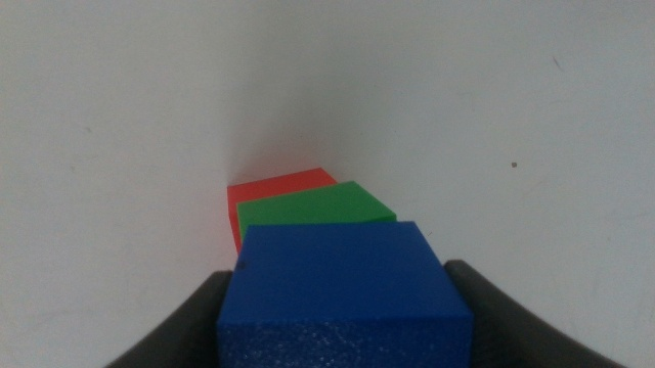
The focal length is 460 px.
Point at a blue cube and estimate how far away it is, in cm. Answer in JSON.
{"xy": [344, 300], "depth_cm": 9.7}
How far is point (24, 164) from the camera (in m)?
0.207
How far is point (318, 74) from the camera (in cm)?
22.6
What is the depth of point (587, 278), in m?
0.285
